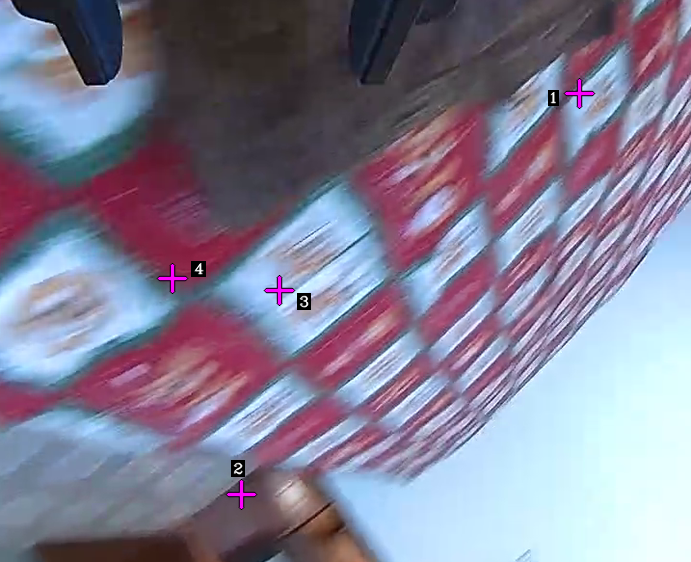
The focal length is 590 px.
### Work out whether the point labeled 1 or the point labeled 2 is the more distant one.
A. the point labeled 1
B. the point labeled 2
B

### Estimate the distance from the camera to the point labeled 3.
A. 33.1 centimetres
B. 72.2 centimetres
A

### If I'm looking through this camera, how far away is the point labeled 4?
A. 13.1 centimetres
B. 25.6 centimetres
B

